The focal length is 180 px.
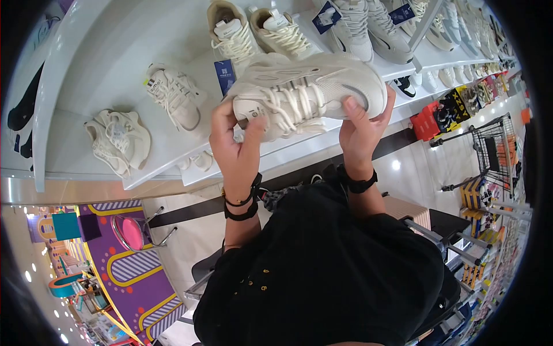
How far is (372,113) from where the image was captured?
19.2 centimetres

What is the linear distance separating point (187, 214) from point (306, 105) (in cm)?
187.1

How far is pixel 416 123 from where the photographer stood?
3.427 feet

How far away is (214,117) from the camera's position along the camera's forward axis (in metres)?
0.206

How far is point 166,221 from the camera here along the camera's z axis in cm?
165.9

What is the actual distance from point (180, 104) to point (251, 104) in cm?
22.8

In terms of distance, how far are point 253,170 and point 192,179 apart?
2.381 feet

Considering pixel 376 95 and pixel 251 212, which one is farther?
pixel 251 212

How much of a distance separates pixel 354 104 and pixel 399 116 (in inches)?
55.35

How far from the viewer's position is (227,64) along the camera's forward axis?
337mm

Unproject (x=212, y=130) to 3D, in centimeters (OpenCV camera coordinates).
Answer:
(-6.9, -4.1, 21.4)

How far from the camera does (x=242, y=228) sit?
1.152ft

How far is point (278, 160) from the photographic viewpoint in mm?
1369

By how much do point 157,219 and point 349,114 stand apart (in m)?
2.130

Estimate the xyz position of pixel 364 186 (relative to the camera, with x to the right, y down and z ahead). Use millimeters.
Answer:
(184, 44, 300)

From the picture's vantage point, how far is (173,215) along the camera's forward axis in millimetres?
1653

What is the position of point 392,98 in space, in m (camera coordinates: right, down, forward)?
(0.179, -0.093, 0.195)

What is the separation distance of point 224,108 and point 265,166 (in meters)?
1.196

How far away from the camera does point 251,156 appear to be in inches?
9.04
